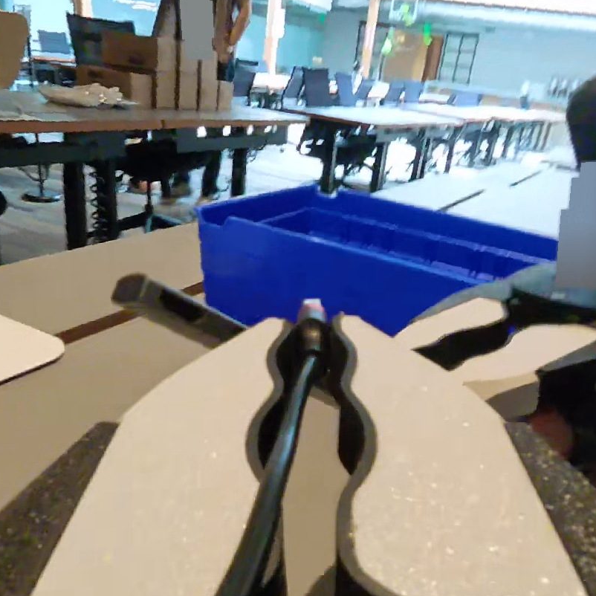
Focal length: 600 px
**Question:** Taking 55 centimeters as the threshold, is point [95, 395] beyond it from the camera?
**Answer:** no

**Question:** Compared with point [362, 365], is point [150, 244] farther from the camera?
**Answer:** yes

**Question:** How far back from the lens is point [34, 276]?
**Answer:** ~58.6 centimeters

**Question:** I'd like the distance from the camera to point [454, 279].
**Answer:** ~39.5 centimeters

